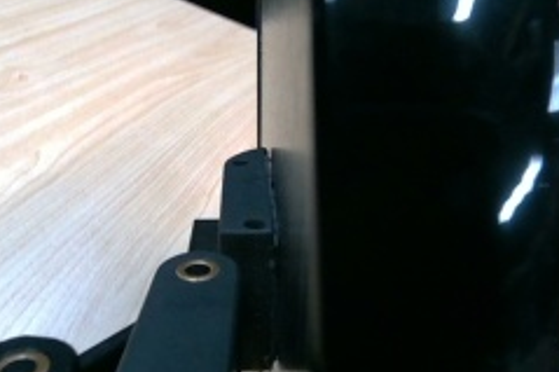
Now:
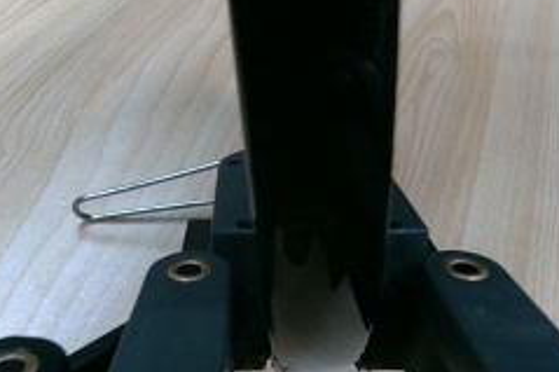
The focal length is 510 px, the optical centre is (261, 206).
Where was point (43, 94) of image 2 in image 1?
[34, 310]
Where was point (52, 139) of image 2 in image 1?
out of view
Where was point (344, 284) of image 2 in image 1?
moved
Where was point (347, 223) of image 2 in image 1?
moved
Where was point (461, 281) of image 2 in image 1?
on the gripper
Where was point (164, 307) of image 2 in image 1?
on the gripper
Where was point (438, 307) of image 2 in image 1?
on the gripper
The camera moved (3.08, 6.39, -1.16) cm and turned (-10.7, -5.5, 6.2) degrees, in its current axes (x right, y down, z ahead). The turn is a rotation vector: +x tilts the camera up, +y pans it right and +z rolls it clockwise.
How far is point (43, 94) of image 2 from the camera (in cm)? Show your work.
Same point in image 1: (34, 310)
Lens distortion: small
With the camera's turn undone = (34, 310) rotated by (10.7, 5.5, -6.2) degrees = (102, 231)
Shift in y = 231 − 94 = 137 px
Pixels from centre = 231 − 206 = 25 px
Depth = (focal length × move down − pixels from centre × move ahead) / shift = (510 × 6.39 − 25 × (-1.16)) / 137 = (3258.9 − (-29)) / 137 = 3287.9 / 137 = 24.0 cm
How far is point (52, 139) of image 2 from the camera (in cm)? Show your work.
Same point in image 1: out of view, so can't triangulate
Depth by eye ≈ 21.9 cm
